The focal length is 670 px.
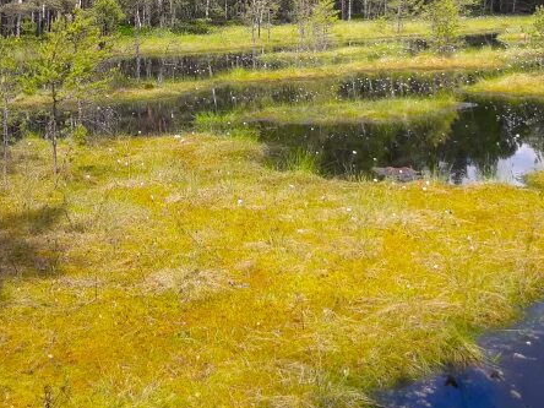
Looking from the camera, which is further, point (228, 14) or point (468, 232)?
point (228, 14)

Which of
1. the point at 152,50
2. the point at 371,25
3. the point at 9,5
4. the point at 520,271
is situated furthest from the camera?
the point at 371,25

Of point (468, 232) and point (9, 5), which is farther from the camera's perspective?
point (9, 5)

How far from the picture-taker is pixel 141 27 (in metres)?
60.8

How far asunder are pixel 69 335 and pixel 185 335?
5.49 ft

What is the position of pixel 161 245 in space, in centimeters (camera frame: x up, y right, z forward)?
(-78, -214, 1320)

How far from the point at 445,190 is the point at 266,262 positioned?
652 centimetres

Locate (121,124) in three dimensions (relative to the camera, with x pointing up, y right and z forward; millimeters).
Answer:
(3381, -6306, 28340)

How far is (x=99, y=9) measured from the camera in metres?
30.5

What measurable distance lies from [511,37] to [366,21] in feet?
65.4

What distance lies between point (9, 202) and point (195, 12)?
207 feet

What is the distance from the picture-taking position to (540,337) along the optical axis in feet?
33.2

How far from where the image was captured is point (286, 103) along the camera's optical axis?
32.3 m

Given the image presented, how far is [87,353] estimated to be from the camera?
9.37 metres

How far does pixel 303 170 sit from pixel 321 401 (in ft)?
37.4

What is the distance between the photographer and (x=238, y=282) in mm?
11491

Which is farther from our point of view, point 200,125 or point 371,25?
point 371,25

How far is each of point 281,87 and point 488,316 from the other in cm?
2837

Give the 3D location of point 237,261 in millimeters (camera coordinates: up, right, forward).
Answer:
(-1020, -622, 12300)

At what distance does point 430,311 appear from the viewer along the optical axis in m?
10.3

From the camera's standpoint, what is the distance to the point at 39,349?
953cm

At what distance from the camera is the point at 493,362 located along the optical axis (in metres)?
9.48

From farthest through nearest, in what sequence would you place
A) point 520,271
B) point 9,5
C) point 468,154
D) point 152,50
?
1. point 152,50
2. point 9,5
3. point 468,154
4. point 520,271
